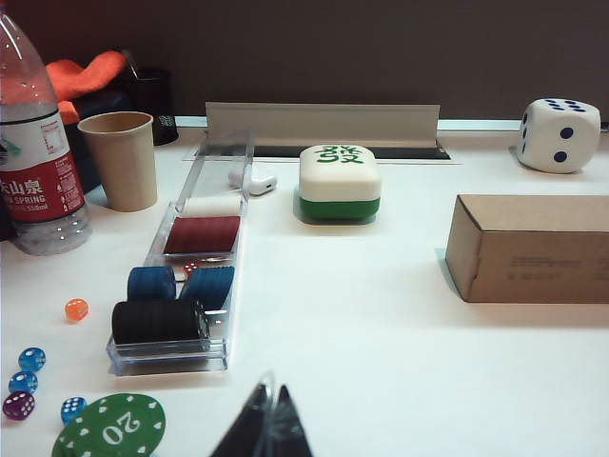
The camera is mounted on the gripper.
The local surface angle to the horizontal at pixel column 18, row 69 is 76 degrees.
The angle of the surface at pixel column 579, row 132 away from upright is 3 degrees.
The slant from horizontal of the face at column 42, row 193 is 90 degrees.
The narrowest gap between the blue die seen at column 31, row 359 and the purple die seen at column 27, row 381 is 0.010 m.
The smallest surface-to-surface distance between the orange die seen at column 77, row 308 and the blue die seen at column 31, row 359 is 0.039 m.
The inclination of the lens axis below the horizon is 31 degrees.
